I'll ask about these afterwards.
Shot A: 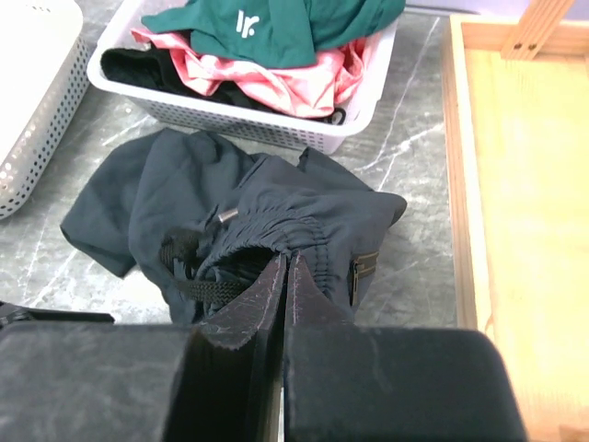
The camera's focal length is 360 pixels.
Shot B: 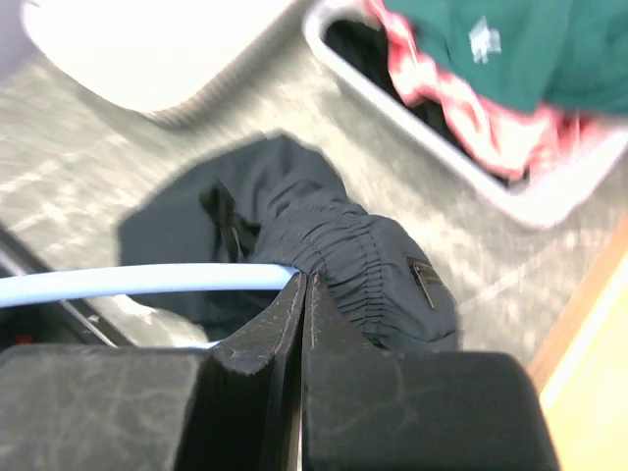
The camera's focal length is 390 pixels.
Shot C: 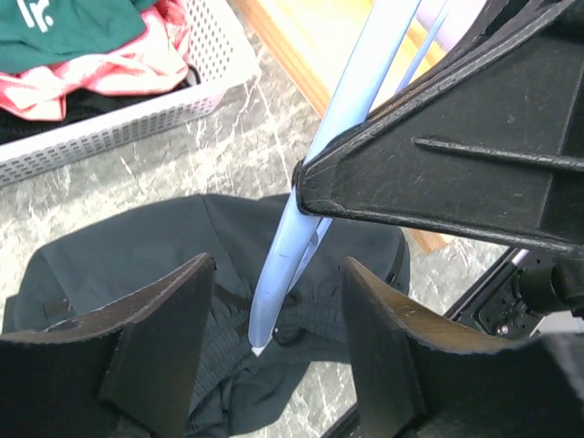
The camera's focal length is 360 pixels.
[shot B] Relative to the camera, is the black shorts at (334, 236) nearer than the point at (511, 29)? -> Yes
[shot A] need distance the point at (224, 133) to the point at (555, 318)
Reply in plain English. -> The point at (224, 133) and the point at (555, 318) sit about 47 centimeters from each other.
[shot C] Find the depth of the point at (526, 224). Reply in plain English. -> The distance between the camera and the point at (526, 224) comes out to 10 centimeters.
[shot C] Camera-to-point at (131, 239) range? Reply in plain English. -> The camera is separated from the point at (131, 239) by 34 centimeters.
